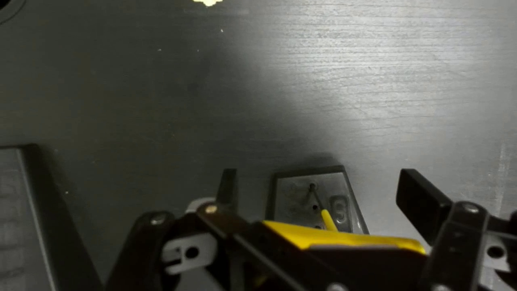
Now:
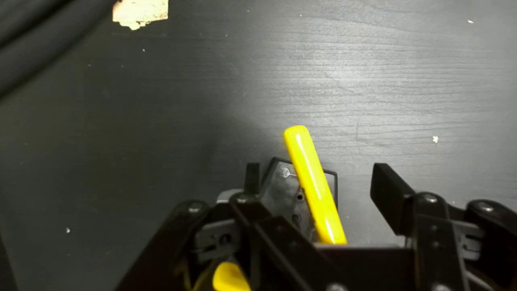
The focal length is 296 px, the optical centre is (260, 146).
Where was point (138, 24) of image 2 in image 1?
[214, 0]
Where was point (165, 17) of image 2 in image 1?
out of view
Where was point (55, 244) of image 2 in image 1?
hidden
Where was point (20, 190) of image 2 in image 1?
[96, 191]
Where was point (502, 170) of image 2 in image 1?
out of view
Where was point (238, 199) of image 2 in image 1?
on the gripper
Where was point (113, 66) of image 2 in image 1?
[187, 51]
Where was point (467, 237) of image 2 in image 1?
on the gripper
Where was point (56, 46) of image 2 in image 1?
[120, 27]
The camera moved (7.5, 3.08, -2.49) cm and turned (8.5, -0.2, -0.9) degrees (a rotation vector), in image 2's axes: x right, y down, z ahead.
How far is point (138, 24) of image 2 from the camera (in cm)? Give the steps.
Match in image 1: (214, 0)
Lens distortion: small
Without the rotation = (214, 0) rotated by (-8.5, 0.2, 0.9) degrees = (220, 51)
Shift in x = 220 − 138 = 82 px
Pixels from centre = 220 − 260 = -40 px
Depth = (focal length × move right − pixels from centre × move ahead) / shift = (296 × 7.5 − (-40) × (-2.49)) / 82 = (2220 − 99.6) / 82 = 2120.4 / 82 = 25.9 cm
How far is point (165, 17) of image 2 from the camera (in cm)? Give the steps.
Match in image 1: out of view, so can't triangulate
Depth ≈ 26.1 cm
